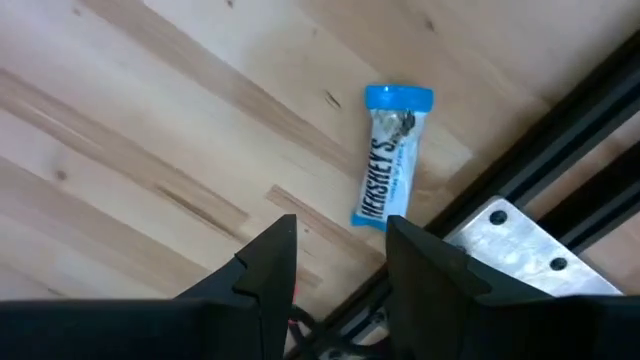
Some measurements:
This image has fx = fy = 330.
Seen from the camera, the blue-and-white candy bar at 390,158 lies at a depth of 174 mm.
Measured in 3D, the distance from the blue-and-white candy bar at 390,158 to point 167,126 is 127 mm.
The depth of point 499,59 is 166 mm.
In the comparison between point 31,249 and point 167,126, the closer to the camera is point 167,126.
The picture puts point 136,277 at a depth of 237 mm.
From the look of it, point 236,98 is 178 mm from the camera.
